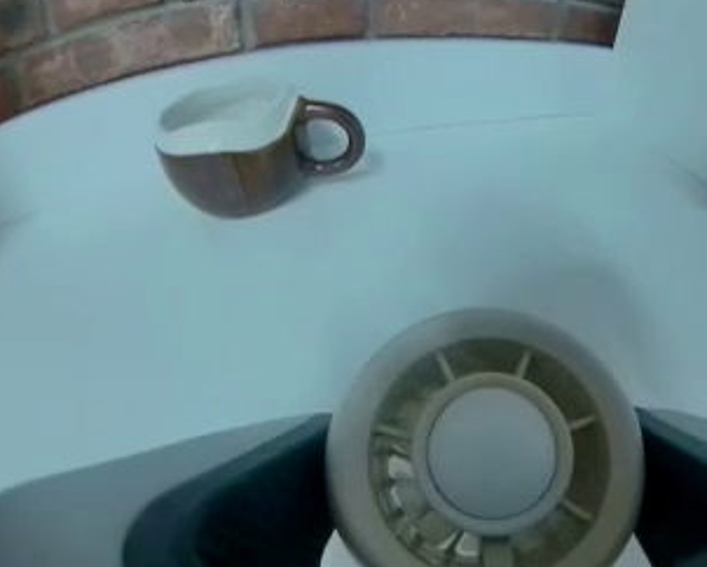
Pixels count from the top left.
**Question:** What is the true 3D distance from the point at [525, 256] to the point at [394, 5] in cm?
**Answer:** 30.6 centimeters

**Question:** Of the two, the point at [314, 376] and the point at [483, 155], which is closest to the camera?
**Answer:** the point at [314, 376]

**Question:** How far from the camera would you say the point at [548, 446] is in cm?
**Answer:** 7.0 centimeters

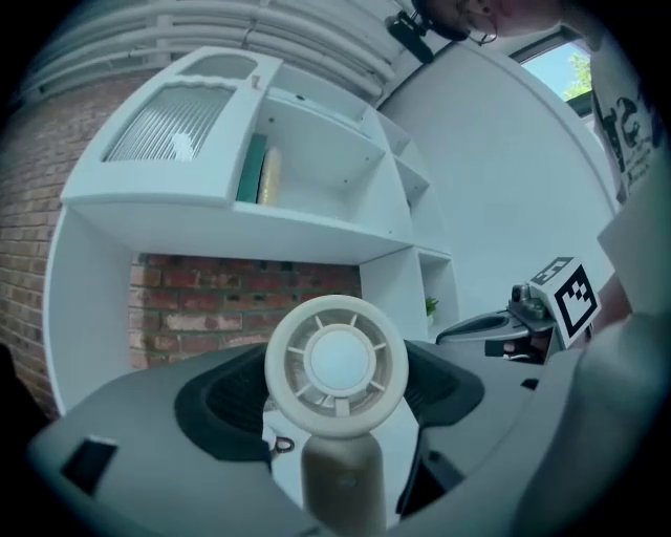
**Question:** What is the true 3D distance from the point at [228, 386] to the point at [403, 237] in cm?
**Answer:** 41.2 centimeters

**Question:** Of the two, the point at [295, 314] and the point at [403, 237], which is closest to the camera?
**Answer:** the point at [295, 314]

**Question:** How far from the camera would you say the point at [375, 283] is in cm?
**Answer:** 51.6 centimeters

